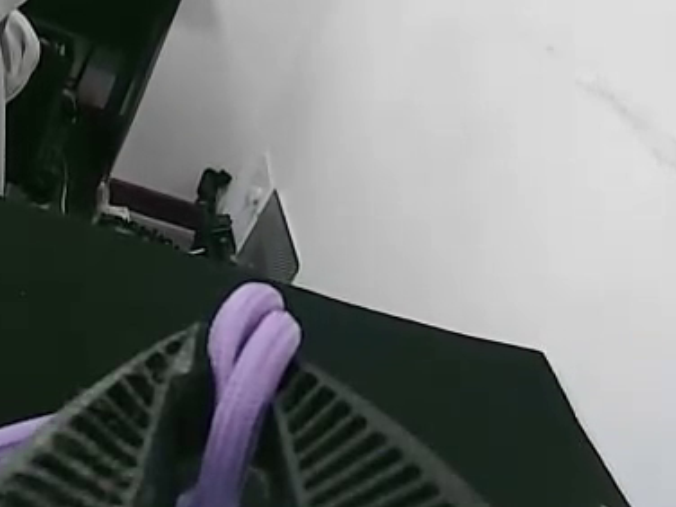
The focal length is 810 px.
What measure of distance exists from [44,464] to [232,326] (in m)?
0.038

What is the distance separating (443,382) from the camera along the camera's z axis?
661 mm

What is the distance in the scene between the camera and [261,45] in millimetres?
1971

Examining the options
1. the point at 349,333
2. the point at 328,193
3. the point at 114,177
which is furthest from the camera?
the point at 114,177

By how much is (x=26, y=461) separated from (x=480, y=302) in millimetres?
944

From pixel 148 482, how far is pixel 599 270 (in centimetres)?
79.6

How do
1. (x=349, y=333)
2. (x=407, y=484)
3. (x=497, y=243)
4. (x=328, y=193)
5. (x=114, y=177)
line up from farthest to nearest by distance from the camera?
(x=114, y=177) > (x=328, y=193) > (x=497, y=243) > (x=349, y=333) > (x=407, y=484)

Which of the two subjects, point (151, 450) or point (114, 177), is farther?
point (114, 177)

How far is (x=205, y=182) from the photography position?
7.095 feet

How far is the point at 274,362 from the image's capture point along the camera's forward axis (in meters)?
0.121

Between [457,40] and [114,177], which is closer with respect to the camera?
[457,40]

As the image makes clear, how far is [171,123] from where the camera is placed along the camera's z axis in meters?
2.114

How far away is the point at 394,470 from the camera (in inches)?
4.02

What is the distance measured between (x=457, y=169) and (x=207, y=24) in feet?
3.549

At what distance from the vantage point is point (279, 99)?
1974mm

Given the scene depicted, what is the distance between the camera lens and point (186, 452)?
12.1cm

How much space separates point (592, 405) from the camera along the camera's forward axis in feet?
2.655

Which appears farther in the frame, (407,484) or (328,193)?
(328,193)

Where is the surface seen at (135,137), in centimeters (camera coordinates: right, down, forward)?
(-54.7, -31.3, 213.6)

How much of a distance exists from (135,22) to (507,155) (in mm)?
1258

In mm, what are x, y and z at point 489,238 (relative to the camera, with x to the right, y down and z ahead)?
(190, -20, 1031)

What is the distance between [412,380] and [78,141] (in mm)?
1745

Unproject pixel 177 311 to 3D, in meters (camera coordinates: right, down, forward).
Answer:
(-0.116, 0.042, 0.578)
